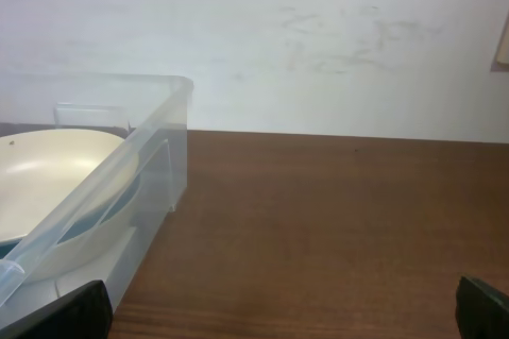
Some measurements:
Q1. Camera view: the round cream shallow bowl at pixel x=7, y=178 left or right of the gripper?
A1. That's left.

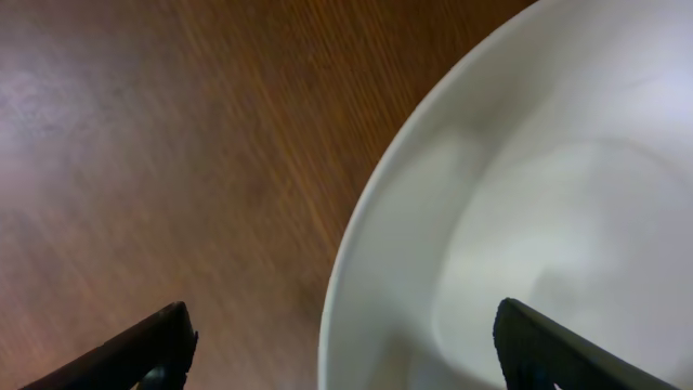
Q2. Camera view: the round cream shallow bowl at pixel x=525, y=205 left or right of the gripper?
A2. That's right.

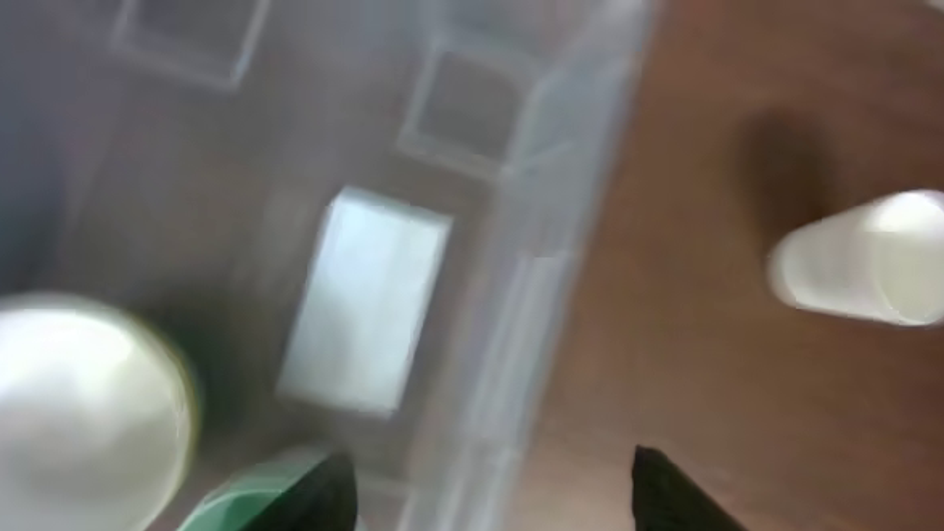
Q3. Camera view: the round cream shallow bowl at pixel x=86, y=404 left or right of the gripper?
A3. That's left.

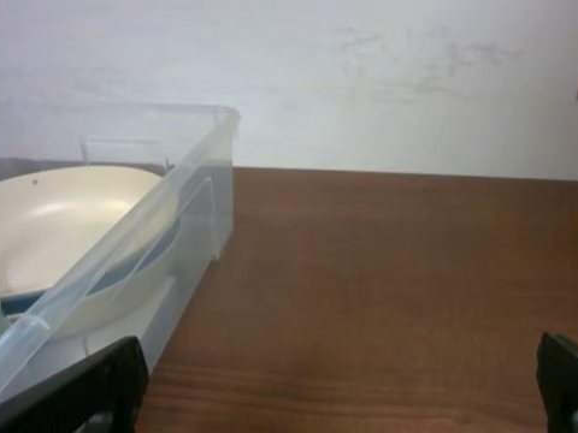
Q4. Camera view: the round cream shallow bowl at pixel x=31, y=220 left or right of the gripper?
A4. That's left.

